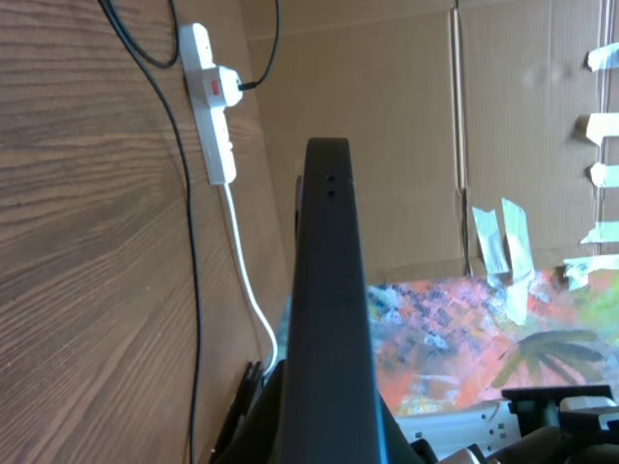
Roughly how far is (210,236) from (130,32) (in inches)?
10.03

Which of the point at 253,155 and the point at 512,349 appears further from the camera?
the point at 512,349

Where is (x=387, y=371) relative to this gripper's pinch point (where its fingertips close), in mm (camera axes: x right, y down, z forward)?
(209, 345, 1028)

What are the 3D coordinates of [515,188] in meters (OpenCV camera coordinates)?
(0.473, -0.099, 0.941)

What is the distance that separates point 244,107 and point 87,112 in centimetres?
51.3

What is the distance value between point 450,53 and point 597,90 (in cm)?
32.8

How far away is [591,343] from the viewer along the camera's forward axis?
1.045 meters

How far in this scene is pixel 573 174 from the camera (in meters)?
0.921

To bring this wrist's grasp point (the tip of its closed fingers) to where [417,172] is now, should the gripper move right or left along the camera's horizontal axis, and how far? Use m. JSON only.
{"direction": "right", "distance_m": 0.243}

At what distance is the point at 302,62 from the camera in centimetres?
90.9

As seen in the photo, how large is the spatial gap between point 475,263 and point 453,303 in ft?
0.392

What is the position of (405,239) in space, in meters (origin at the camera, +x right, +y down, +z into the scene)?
(0.231, 0.017, 0.997)

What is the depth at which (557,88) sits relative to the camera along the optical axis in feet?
2.860

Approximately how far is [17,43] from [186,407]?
354 millimetres

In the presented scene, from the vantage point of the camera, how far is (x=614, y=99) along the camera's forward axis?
0.868 m

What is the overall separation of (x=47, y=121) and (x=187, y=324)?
25.5 centimetres

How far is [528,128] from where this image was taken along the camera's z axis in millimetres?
900

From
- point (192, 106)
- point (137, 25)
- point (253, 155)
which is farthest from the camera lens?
point (253, 155)

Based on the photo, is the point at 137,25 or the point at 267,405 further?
the point at 137,25

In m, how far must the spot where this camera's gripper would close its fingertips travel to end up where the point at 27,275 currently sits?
0.241

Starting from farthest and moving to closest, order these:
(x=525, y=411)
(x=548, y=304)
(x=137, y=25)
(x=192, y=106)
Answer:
(x=548, y=304) → (x=192, y=106) → (x=525, y=411) → (x=137, y=25)

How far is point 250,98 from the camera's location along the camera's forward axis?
87.9 cm

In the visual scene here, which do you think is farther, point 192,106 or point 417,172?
point 417,172

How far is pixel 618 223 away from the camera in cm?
94.6

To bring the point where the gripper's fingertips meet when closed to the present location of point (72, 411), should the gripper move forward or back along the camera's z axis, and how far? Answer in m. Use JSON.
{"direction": "forward", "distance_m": 0.189}

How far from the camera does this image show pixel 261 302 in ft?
2.515

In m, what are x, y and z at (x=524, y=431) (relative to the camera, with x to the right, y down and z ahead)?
(0.248, 0.230, 0.469)
